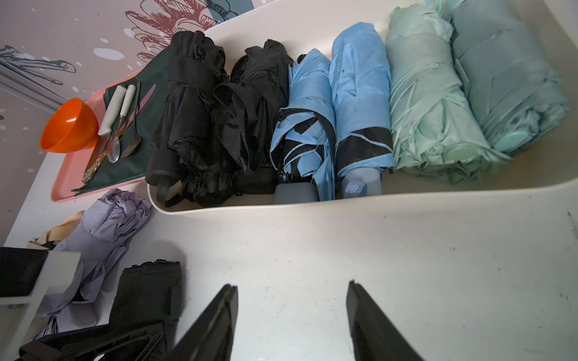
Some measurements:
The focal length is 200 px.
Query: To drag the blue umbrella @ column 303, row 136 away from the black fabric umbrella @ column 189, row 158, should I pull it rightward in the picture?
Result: yes
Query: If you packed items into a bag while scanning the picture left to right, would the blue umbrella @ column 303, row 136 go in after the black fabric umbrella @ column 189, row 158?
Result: yes
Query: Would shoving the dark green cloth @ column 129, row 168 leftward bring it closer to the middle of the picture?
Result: no
